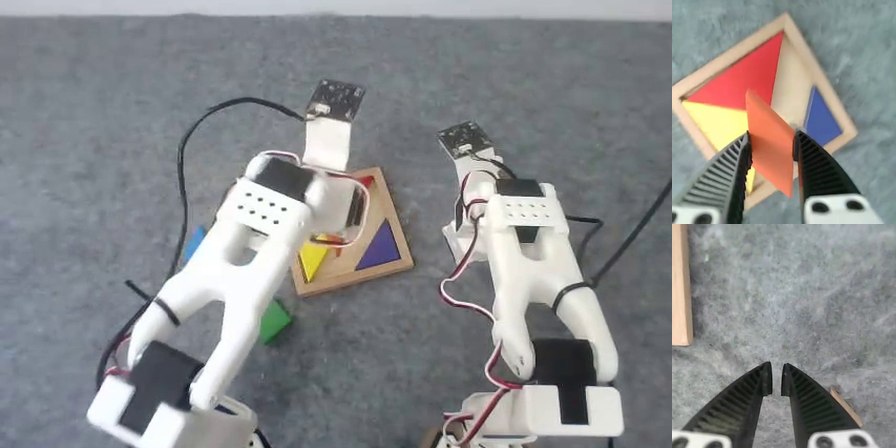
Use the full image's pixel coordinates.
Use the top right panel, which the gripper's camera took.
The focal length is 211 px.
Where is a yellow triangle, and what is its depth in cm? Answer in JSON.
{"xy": [716, 126], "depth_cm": 15.9}
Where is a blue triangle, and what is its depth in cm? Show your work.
Position in the image: (818, 119)
Opposite edges: (804, 124), (829, 110)
Size in the image = √((829 - 804)² + (124 - 110)²) = 29 px
Actual size ≈ 2.2 cm
Depth = focal length · actual size / size in the image = 211 · 2.2 / 29 = 16.0 cm
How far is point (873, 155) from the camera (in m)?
0.174
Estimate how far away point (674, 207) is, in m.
0.073
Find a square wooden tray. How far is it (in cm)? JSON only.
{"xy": [791, 88], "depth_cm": 15.7}
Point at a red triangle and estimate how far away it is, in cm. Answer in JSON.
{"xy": [742, 79], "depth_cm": 15.3}
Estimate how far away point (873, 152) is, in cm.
17.4
